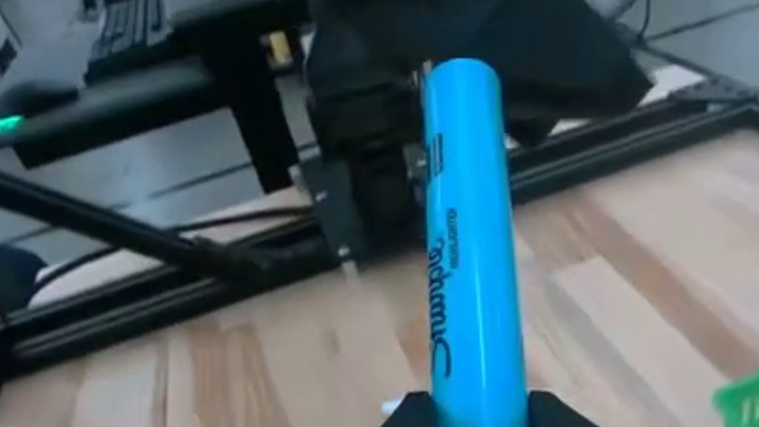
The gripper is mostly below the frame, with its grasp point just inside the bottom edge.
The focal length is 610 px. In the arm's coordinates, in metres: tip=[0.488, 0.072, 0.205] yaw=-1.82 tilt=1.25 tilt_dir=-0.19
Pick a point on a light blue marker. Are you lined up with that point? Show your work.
Light blue marker: pixel (465, 289)
Going straight down, the gripper lands at: (479, 410)
Error right in the picture ≈ 0.000 m
Error up in the picture ≈ 0.013 m
Picture right, in the arm's axes = (cos(yaw), sin(yaw)) = (cos(-1.82), sin(-1.82)) = (-0.247, -0.969)
Picture up, in the arm's axes = (-sin(yaw), cos(yaw)) = (0.969, -0.247)
Move = error right × picture right + error up × picture up = 0.000 × (-0.247, -0.969) + 0.013 × (0.969, -0.247) = (0.013, -0.003) m
New position = tip + move = (0.488, 0.072) + (0.013, -0.003) = (0.501, 0.069) m
Length of the move = √(0.013² + (-0.003)²) = 0.013 m
Lined up (within 0.02 m)? 0.013 < 0.02, so yes
